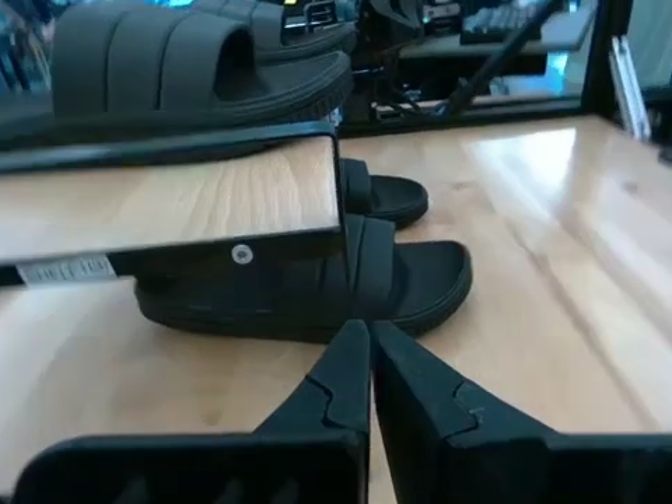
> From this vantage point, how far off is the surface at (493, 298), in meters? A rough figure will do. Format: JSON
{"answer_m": 0.35}
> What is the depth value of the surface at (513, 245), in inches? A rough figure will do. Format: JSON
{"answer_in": 16}
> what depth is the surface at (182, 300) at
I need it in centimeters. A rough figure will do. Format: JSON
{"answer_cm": 34}
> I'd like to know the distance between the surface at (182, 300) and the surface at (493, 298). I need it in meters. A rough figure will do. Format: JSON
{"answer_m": 0.24}
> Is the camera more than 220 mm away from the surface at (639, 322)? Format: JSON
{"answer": true}
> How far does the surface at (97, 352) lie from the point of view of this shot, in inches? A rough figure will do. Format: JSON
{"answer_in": 13}
